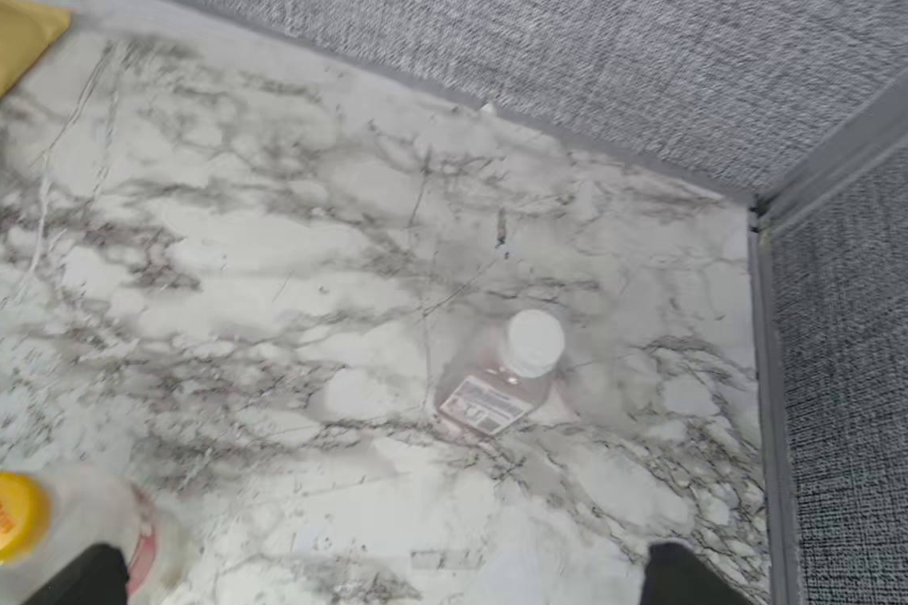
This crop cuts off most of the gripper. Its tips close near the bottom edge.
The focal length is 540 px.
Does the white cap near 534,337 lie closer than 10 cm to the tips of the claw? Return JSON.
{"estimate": false}
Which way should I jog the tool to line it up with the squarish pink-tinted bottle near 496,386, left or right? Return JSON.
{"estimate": "right"}
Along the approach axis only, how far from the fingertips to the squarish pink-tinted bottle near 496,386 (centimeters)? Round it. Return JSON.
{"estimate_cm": 25}
